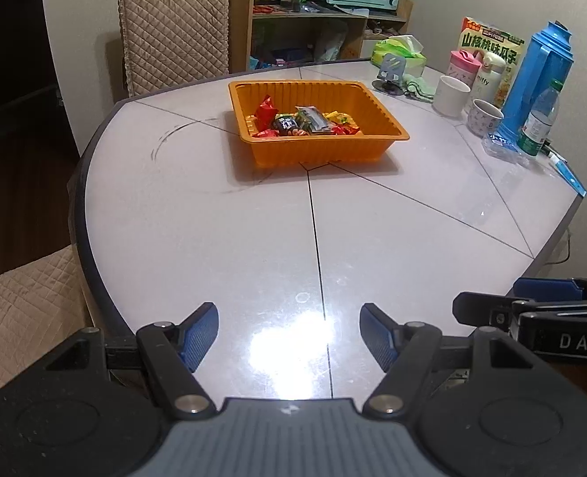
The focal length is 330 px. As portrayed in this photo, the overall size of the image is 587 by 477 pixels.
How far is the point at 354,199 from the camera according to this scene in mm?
496

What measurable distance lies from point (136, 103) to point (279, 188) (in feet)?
1.339

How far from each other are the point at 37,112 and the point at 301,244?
2696mm

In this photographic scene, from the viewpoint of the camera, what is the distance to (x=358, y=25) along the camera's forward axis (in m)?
1.301

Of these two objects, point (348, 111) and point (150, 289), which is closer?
point (150, 289)

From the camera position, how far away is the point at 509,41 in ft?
2.209

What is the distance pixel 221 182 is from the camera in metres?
0.488

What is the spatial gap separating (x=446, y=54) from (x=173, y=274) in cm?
160.3

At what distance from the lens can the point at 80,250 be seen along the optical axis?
14.88 inches

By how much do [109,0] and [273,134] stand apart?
1169 mm

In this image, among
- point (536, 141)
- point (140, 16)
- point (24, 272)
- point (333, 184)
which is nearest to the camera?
point (333, 184)

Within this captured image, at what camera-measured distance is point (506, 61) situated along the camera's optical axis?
718mm

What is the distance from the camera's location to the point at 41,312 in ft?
2.014

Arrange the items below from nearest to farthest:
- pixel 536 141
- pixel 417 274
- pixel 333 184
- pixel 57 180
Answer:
1. pixel 417 274
2. pixel 333 184
3. pixel 536 141
4. pixel 57 180

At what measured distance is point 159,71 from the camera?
1.114 m

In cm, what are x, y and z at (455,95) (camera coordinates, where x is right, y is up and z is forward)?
(39.5, 34.5, 68.2)

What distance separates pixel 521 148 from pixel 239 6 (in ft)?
3.504

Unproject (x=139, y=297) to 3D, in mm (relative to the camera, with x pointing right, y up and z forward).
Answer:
(-178, -70, 351)

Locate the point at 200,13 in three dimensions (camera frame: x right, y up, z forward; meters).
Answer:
(-0.362, 0.875, 1.038)

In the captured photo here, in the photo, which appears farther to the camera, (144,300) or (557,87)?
(557,87)

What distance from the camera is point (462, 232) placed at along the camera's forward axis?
479mm

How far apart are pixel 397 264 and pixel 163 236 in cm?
31.1

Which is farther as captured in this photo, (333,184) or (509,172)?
(509,172)
